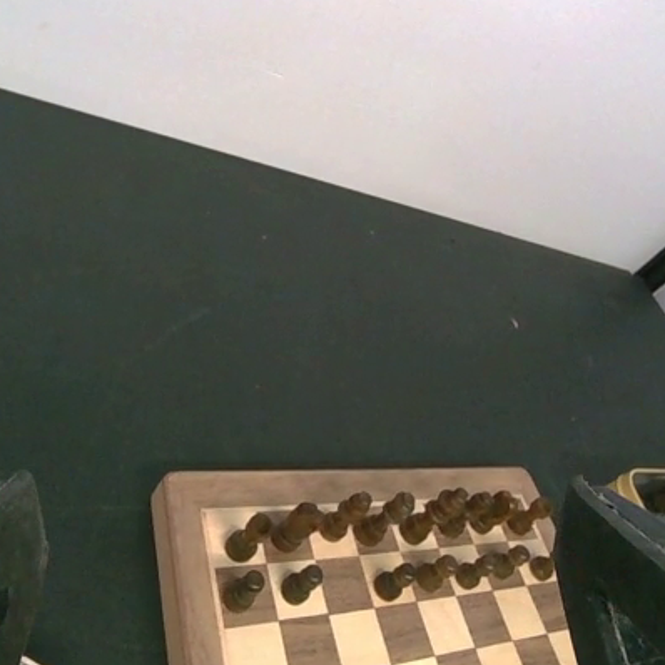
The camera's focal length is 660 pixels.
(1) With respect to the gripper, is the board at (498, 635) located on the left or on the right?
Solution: Right
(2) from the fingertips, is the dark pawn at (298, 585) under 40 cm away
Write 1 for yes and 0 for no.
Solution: 1
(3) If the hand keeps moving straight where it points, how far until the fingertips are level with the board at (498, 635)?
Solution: About 19.3 cm
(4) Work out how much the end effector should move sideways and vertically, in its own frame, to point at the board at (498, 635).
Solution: Right 11.7 cm / down 28.4 cm
